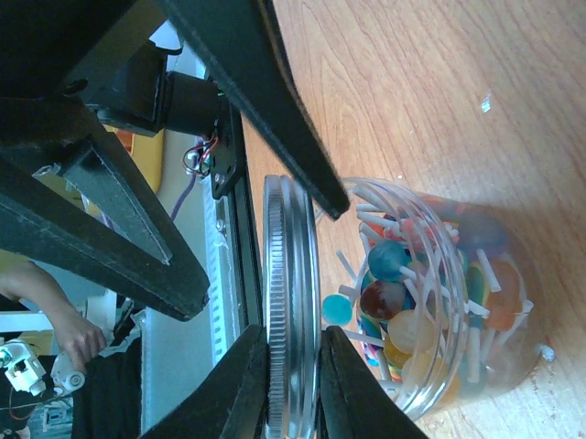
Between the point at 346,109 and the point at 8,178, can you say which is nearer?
the point at 8,178

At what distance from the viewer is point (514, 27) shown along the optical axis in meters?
0.14

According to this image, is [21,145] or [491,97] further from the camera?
[491,97]

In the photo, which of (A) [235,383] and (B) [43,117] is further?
(B) [43,117]

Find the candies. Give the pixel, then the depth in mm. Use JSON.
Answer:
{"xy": [389, 297], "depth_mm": 115}

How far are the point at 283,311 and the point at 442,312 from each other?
5.1cm

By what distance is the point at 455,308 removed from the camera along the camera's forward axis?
0.347 feet

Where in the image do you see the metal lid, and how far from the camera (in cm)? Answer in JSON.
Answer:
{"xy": [291, 265], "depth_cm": 8.5}

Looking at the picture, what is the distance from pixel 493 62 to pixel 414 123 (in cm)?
4.2

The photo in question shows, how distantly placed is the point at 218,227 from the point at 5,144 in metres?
0.31

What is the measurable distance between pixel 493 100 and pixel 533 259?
6.4 centimetres

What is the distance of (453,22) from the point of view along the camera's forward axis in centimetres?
16.1

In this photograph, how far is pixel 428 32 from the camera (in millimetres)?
173

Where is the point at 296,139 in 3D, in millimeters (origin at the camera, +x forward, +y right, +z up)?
(71, 0, 16)

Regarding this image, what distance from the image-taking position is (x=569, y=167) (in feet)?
0.39

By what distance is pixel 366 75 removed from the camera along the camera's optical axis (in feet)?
0.68

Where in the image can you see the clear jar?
[517, 274]

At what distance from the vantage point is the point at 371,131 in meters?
0.20

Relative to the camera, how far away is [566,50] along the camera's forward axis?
12.2 centimetres

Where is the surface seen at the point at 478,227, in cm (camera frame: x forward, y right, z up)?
(12.6, 6.5, -0.3)
